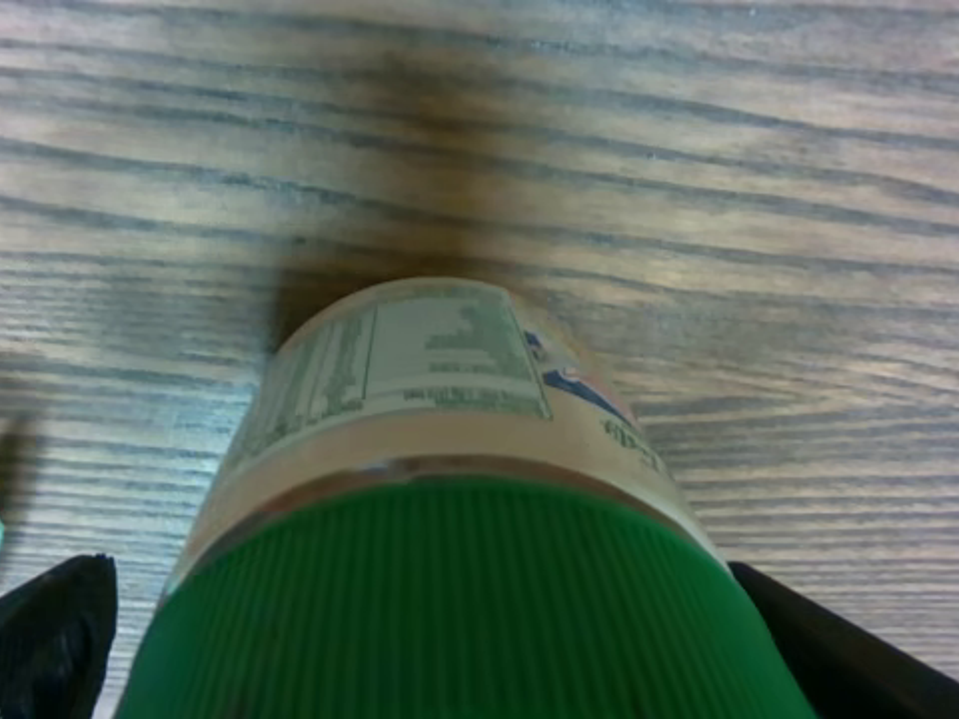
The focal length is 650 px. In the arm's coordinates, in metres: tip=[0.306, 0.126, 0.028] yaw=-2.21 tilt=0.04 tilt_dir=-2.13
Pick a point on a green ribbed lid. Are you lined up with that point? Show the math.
Green ribbed lid: at (474, 596)
Going straight down, the gripper lands at: (407, 459)
Gap right in the picture ≈ 0.004 m
Gap up in the picture ≈ 0.029 m (measured in the arm's xy plane; from this camera angle, the point appears below the landing spot)
Picture right, in the arm's axes = (cos(yaw), sin(yaw)) = (cos(-2.21), sin(-2.21)) = (-0.597, -0.803)
Picture up, in the arm's axes = (-sin(yaw), cos(yaw)) = (0.803, -0.597)
Move = gap right · picture right + gap up · picture up = 0.004 · (-0.597, -0.803) + 0.029 · (0.803, -0.597) = (0.021, -0.021) m
Goal = tip + move = (0.306, 0.126) + (0.021, -0.021) = (0.327, 0.105) m
Distance to move = √(0.021² + (-0.021)²) = 0.030 m
Lined up (within 0.02 m)? 0.030 ≥ 0.02, so no
